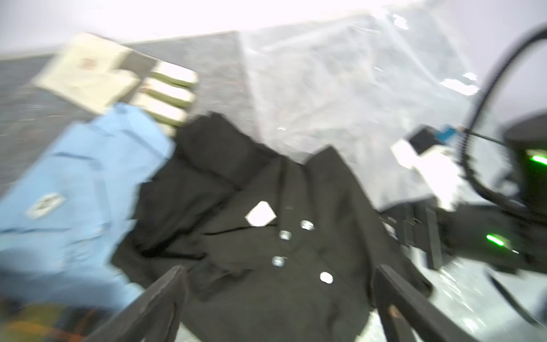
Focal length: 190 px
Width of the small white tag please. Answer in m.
0.04
